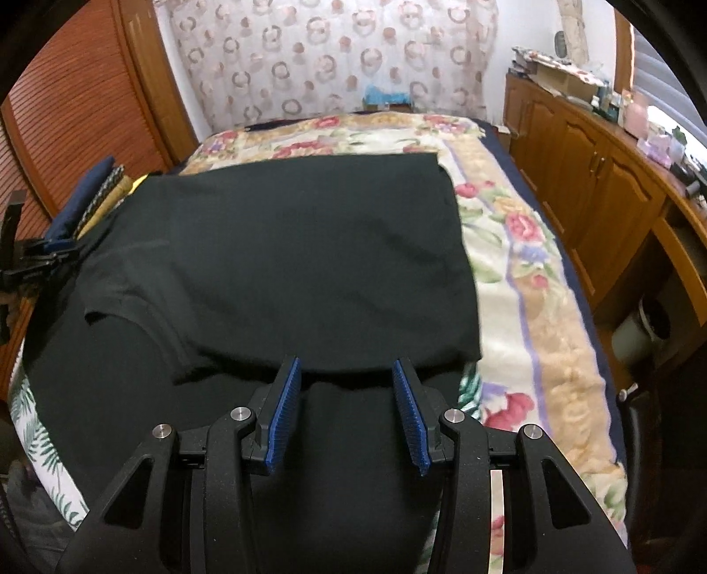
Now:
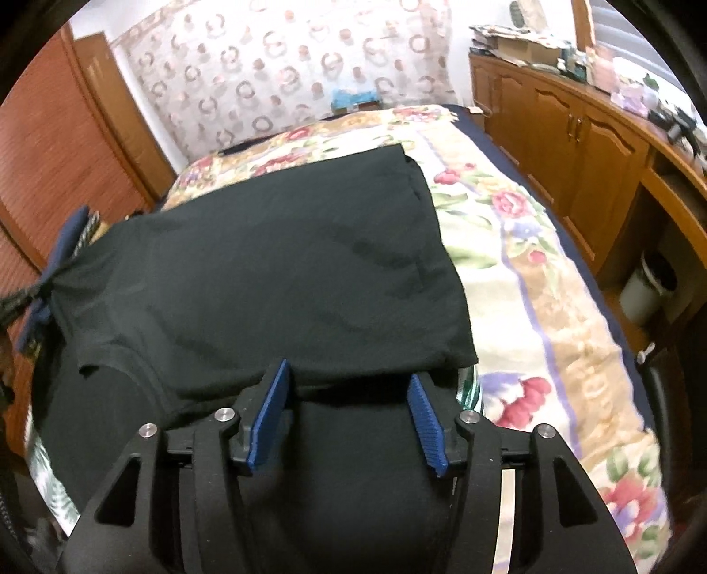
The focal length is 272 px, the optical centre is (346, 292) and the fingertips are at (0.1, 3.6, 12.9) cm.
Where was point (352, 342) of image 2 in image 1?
[375, 325]
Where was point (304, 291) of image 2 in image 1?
[331, 268]
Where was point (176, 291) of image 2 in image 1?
[200, 250]
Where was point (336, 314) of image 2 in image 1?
[362, 296]
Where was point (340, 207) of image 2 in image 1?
[371, 200]
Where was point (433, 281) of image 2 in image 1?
[456, 280]
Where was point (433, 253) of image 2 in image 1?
[456, 256]
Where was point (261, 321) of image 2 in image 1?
[287, 288]
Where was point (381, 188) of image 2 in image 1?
[413, 190]
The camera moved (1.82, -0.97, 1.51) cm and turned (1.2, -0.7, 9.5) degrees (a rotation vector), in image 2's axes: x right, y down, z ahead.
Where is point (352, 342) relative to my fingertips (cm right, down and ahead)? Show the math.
Same point in image 1: (375, 325)
Lens distortion: small
With the camera's turn undone = (375, 325) rotated by (-1.2, 0.7, -9.5) degrees = (384, 325)
Parallax in x = 384 − 352 = 32 px
Pixels from centre = 384 − 346 = 38 px
Depth = (focal length × move right − pixels from centre × move ahead) / parallax = (272 × 1.82 − 38 × 1.51) / 32 = (495.04 − 57.38) / 32 = 437.66 / 32 = 13.7 cm
Right of the camera = (x − centre x) × depth / focal length = (352 − 346) × 13.7 / 272 = 0.3 cm
Down from the camera = (y − centre y) × depth / focal length = (342 − 292) × 13.7 / 272 = 2.5 cm
From the fingertips = (right, down, depth) − fingertips = (0.3, 2.5, 13.7) − (0.1, 3.6, 12.9) = (0.2, -1.1, 0.8) cm
Between the fingers? maybe
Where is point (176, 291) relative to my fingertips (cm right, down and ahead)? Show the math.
Same point in image 1: (200, 250)
Lens distortion: too large to triangulate
Estimated depth ≈ 19.8 cm
Right of the camera ≈ -14.4 cm
Down from the camera ≈ -0.1 cm
From the fingertips = (right, down, depth) − fingertips = (-14.4, -0.1, 19.8) − (0.1, 3.6, 12.9) = (-14.5, -3.7, 6.9) cm
Between the fingers? no
